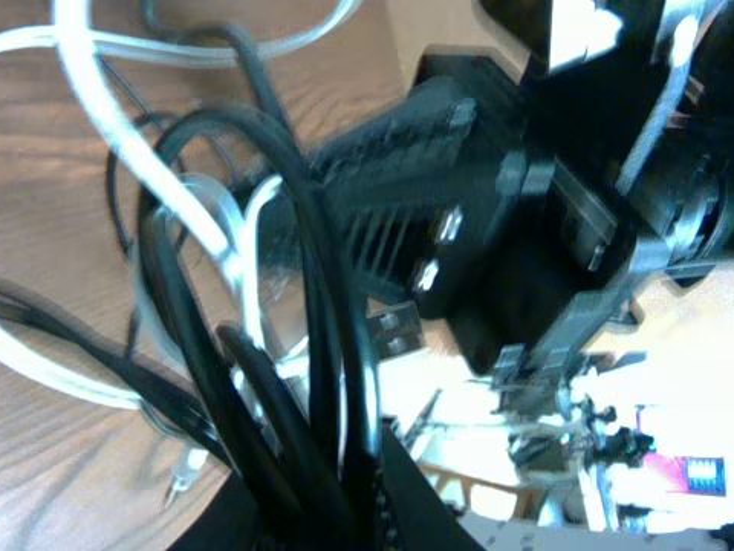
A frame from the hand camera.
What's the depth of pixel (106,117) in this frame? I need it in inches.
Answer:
14.2 in
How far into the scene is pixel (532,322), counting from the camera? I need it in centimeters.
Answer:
14.5 cm
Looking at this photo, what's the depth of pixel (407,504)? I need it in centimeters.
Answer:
6.4 cm
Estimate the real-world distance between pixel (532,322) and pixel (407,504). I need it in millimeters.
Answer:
92 mm
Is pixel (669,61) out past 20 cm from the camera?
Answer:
Nope
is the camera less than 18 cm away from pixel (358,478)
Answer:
Yep
